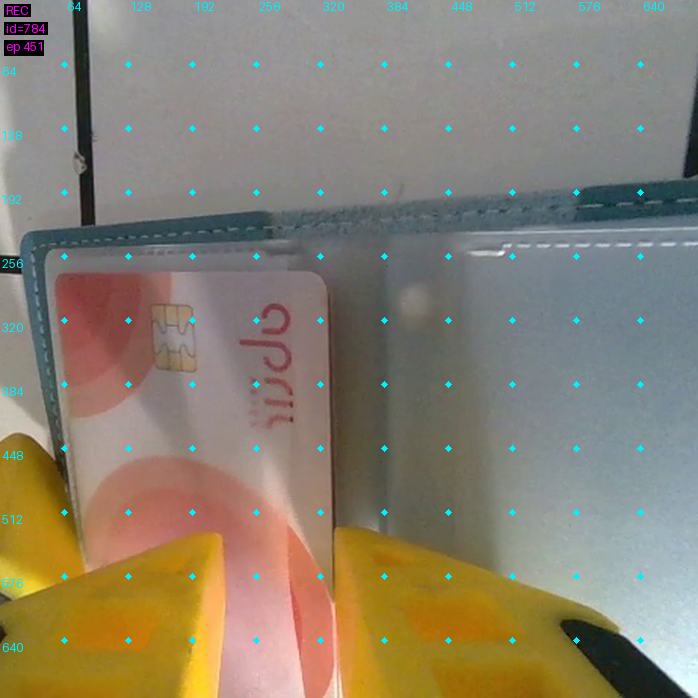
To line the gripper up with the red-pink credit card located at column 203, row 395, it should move 1.2 centimetres to the left and 2.1 centimetres up.
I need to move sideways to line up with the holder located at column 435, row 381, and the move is 2.3 centimetres to the right.
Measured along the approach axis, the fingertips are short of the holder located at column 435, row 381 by 0.6 centimetres.
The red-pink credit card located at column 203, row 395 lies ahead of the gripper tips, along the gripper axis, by 1.6 centimetres.
